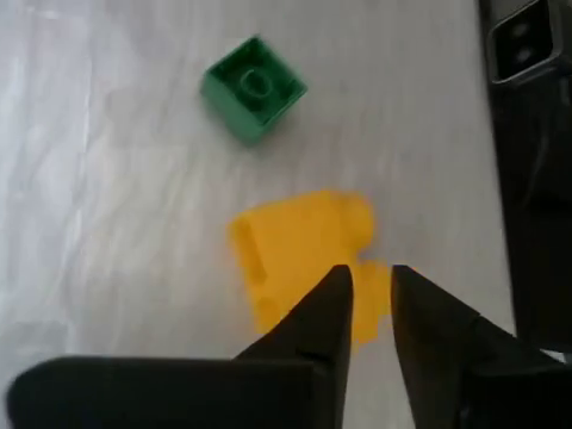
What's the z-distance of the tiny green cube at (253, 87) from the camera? Depth: 16.9 centimetres.
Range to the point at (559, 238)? That's 50.0 centimetres.
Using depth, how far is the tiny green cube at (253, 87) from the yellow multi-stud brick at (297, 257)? I'd say 7.7 centimetres.
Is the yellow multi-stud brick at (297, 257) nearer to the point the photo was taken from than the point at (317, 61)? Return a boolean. True
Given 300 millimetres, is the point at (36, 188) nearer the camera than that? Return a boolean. True
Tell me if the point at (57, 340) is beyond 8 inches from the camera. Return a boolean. False
